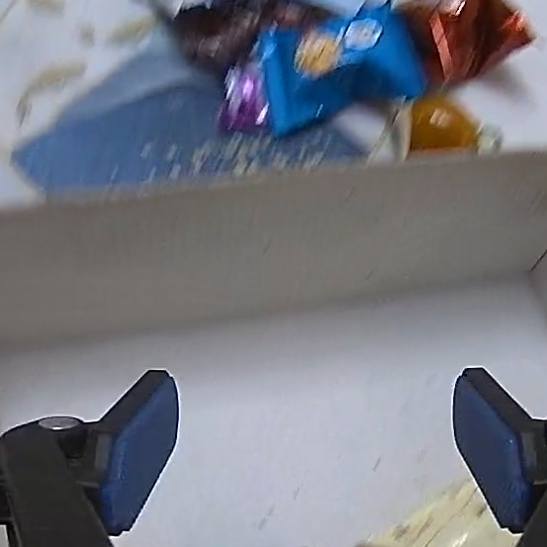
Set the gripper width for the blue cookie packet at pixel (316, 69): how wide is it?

Approximately 1.9 inches.

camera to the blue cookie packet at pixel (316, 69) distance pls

Estimated at 15.6 inches.

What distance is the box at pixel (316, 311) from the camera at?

The depth is 14.0 inches.

